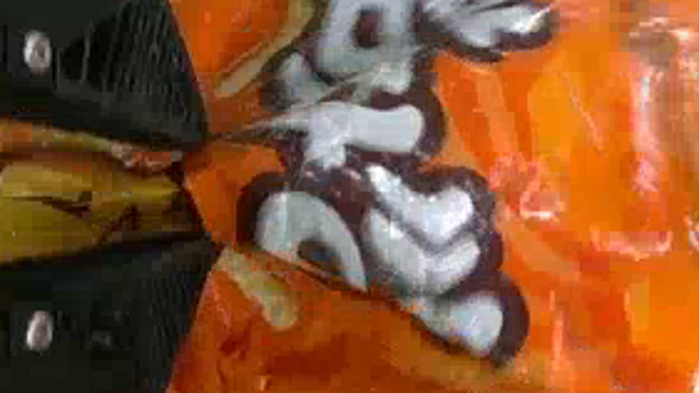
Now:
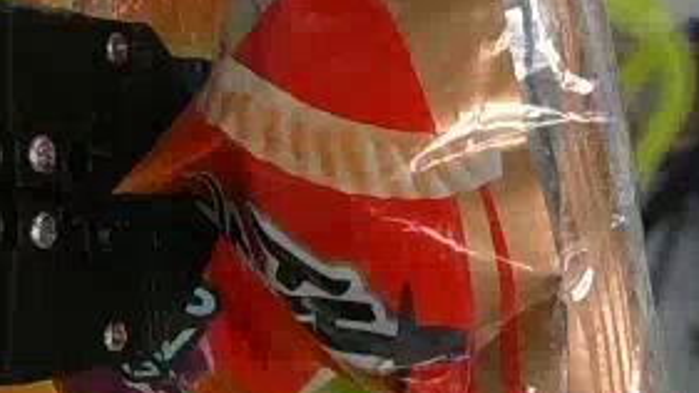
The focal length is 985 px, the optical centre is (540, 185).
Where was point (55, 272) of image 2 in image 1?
on the gripper
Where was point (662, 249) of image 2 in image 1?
out of view
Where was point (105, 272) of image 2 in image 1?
on the gripper
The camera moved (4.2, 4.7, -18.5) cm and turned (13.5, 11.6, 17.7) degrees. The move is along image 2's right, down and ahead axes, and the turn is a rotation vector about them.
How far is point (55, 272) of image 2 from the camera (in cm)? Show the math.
Match in image 1: it moves with the camera, so can't triangulate
Depth ~ 13.0 cm
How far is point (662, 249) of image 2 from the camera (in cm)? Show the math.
Match in image 1: out of view, so can't triangulate
Depth ~ 231.8 cm
